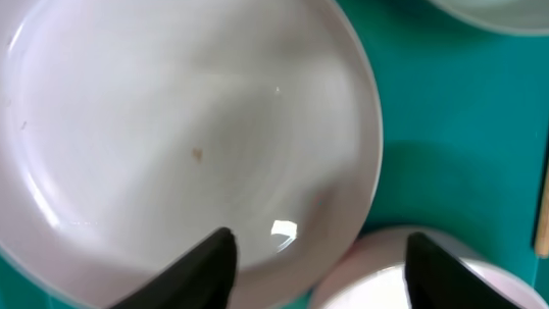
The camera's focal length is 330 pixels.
If the hand keeps moving straight where it points, how far until the fingertips are level with the small white plate @ (189, 125), in inches? Answer: 2.7
If the hand keeps moving straight where it points, how far until the fingertips are level with the teal tray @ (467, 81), in inches? Answer: 3.1
Gripper aimed at the small white plate @ (189, 125), within 1.3 inches? Answer yes or no. Answer: no
Please tell me if, in the camera image, the end effector must shift up or down to be aimed at the teal tray. Answer: up
Which side of the fingers is the teal tray on, and how far over, in inches? Answer: 2.7 to the right
